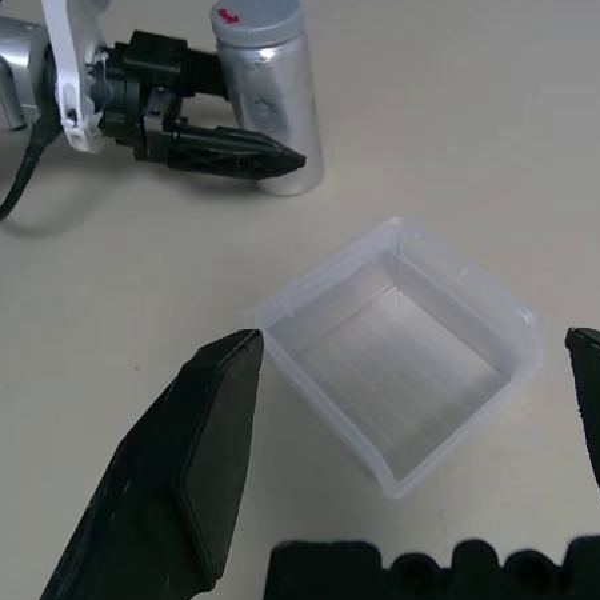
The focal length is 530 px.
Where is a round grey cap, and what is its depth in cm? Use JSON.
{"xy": [242, 20], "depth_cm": 29.1}
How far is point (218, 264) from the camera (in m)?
0.330
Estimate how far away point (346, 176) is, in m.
0.382
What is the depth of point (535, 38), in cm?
50.6
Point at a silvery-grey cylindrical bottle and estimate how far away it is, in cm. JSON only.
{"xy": [263, 43], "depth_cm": 29.8}
